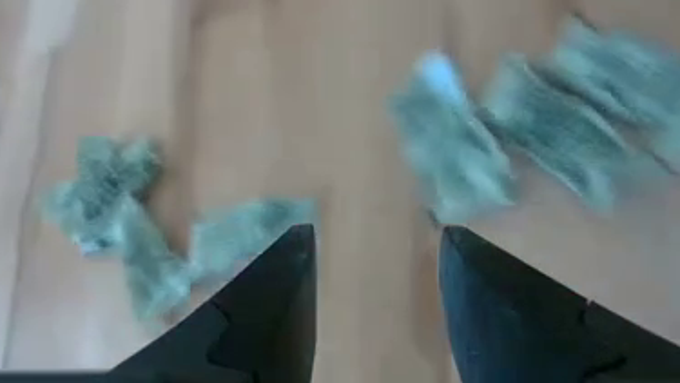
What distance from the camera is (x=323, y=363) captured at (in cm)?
20.4

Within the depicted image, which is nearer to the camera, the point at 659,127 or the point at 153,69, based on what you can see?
the point at 659,127

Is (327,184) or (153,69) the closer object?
(327,184)

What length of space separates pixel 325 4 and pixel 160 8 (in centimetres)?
10.0

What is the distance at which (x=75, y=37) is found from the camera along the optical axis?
321 mm

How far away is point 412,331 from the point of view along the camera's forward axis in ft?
0.64

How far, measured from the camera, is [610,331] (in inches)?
2.70

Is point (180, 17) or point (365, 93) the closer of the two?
point (365, 93)

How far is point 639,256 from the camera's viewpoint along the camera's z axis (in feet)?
0.56

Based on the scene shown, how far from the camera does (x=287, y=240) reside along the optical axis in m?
0.10

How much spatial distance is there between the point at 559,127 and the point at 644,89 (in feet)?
0.09

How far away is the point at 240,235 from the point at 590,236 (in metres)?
0.12

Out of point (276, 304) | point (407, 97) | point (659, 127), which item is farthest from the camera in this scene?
point (407, 97)

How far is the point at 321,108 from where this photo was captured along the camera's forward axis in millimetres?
233

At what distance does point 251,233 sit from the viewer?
0.734 feet

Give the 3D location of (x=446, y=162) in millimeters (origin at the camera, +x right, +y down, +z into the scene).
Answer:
(36, -10, 199)

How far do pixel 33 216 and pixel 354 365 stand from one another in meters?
0.19

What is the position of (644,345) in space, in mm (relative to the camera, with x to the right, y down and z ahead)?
(33, 17, 65)

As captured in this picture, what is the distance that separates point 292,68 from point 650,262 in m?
0.15

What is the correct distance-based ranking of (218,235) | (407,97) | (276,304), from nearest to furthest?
1. (276,304)
2. (407,97)
3. (218,235)

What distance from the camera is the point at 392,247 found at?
204mm

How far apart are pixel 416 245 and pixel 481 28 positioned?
3.23 inches

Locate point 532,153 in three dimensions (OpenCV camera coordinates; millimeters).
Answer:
(60, -12, 184)
